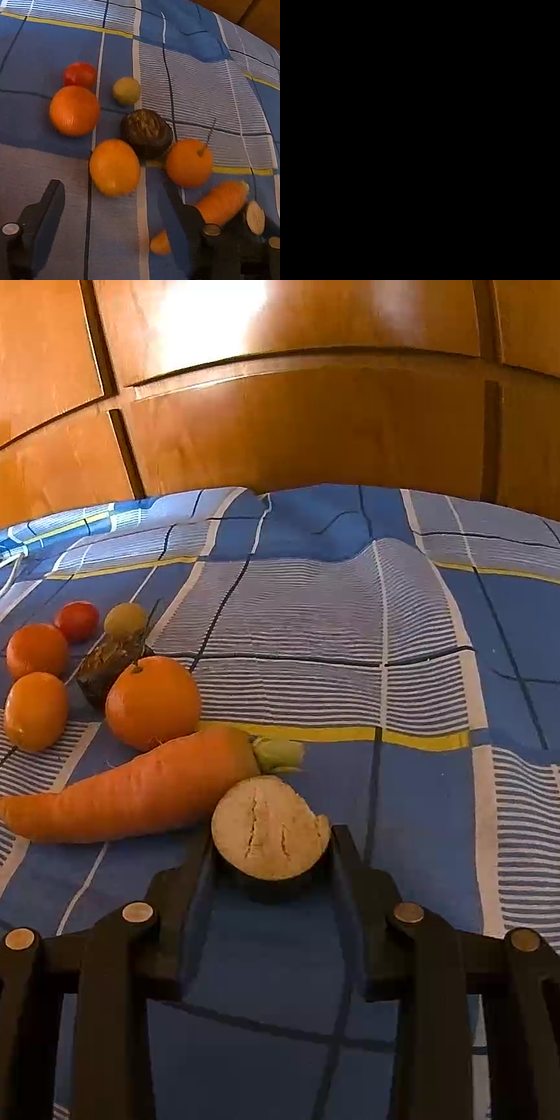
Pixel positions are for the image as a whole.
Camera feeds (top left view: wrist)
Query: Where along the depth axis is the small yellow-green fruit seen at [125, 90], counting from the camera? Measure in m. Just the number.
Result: 0.200
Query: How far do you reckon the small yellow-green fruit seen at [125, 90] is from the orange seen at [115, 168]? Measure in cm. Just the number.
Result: 7.9
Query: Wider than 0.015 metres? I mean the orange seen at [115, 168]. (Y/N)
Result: Y.
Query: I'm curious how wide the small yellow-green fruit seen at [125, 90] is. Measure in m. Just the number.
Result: 0.027
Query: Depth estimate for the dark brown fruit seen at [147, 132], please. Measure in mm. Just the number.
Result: 177
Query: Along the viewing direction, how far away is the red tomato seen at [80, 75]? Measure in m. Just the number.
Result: 0.190
